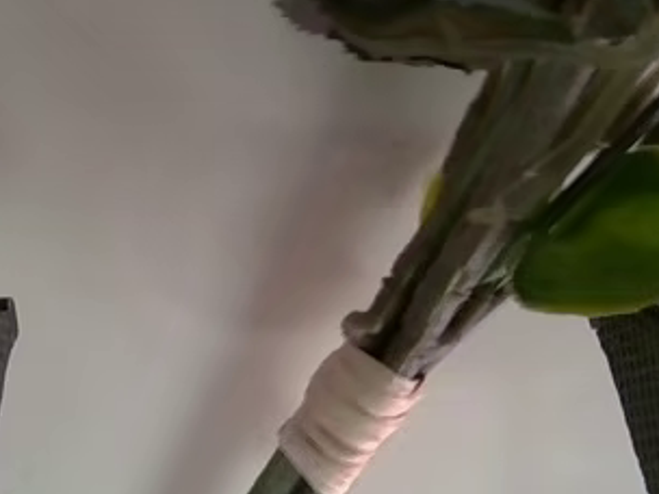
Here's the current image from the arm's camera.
Question: How much distance separates the camera from the spot at (627,209)?
Answer: 8.6 cm

Question: How much distance separates the camera from the spot at (267,386)?
Answer: 13.9 cm

Question: How much distance separates the camera from the spot at (172,157)?
Answer: 12.5 cm

Question: How much distance separates the camera from the spot at (248,304)?
Answer: 13.5 cm

Question: How much distance separates the camera from the spot at (376,427)?
Answer: 10.7 cm

